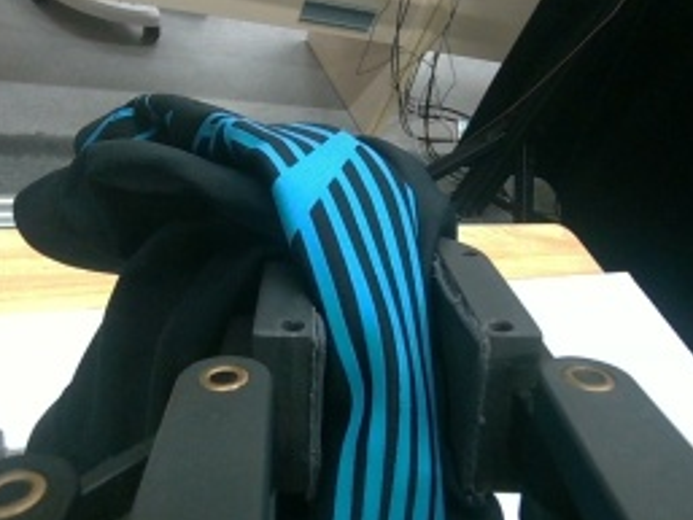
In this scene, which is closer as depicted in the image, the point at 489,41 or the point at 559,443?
the point at 559,443

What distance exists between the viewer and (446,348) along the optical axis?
0.088 meters

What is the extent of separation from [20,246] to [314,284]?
440 mm

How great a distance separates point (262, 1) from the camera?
1.423 metres

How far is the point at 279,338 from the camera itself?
0.075 meters

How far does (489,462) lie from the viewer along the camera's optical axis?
8.0 centimetres

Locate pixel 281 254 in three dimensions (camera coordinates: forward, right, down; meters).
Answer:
(0.093, -0.010, -0.001)

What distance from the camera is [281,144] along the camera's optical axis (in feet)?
0.324

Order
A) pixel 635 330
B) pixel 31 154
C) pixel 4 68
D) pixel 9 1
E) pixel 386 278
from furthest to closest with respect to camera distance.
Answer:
pixel 9 1 → pixel 4 68 → pixel 31 154 → pixel 635 330 → pixel 386 278

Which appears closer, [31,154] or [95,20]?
[31,154]

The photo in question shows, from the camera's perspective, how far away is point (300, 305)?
3.21 inches

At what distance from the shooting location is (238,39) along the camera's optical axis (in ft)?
6.733

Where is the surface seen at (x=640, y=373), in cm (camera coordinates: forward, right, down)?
(59.3, 29.1, 11.2)

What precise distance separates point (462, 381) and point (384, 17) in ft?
5.411

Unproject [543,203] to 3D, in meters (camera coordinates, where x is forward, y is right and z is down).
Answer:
(1.756, 0.581, -0.169)

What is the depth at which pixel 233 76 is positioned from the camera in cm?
187.1

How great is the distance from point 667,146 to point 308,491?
160.5 centimetres

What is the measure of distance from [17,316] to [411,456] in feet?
1.267

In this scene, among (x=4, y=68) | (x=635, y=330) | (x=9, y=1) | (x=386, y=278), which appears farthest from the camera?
(x=9, y=1)

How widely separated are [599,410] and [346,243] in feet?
0.130

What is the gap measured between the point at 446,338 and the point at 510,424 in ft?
0.051

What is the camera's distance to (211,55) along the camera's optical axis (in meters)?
1.915

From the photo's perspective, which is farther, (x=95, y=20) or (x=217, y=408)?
(x=95, y=20)
